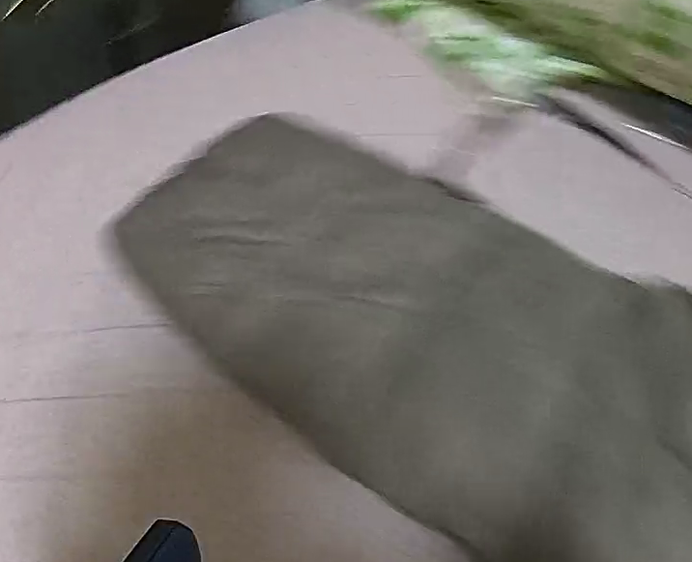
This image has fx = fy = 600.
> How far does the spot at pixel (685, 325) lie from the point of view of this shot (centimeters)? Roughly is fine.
23
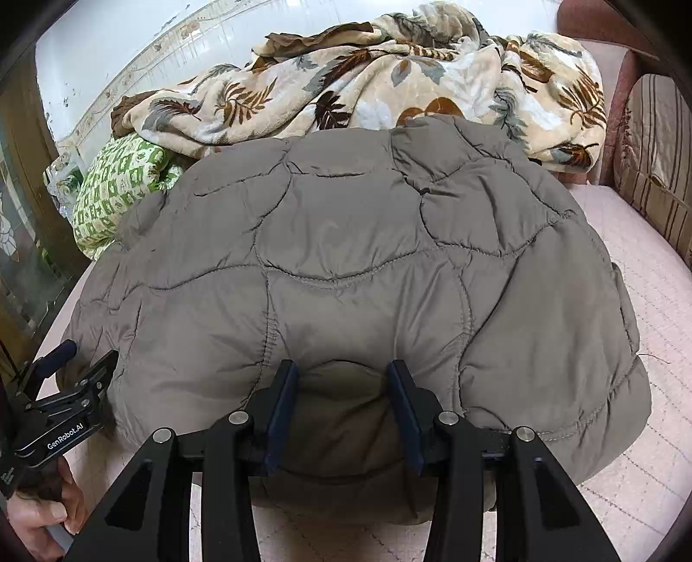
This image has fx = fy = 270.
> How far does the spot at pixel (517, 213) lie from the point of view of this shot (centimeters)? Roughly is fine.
13
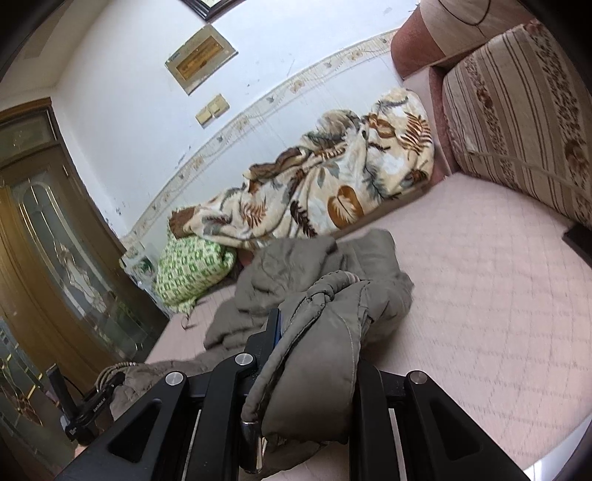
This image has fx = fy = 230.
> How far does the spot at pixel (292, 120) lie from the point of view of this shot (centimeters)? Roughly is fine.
86
